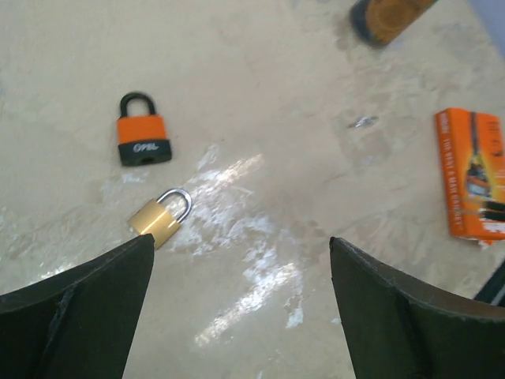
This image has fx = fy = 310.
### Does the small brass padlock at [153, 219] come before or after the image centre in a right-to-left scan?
after

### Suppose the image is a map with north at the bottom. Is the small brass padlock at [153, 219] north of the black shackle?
yes

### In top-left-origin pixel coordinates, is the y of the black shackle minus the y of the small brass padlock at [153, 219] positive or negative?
negative

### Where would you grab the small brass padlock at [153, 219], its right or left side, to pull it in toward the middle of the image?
right

